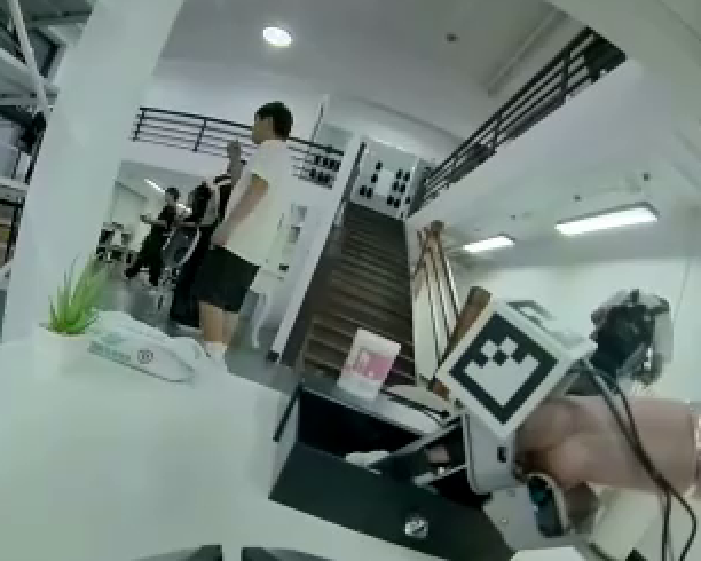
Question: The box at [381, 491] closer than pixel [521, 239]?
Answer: Yes.

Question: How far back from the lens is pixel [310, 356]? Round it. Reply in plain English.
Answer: Somewhere near 11 ft.

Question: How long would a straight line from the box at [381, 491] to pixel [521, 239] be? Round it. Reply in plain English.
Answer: I get 18 ft.

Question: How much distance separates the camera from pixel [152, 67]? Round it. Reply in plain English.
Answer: I'd say 4 ft.

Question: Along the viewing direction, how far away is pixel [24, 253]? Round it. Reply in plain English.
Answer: The camera is 3 ft from pixel [24, 253].

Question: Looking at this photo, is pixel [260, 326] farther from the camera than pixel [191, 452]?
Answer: Yes.

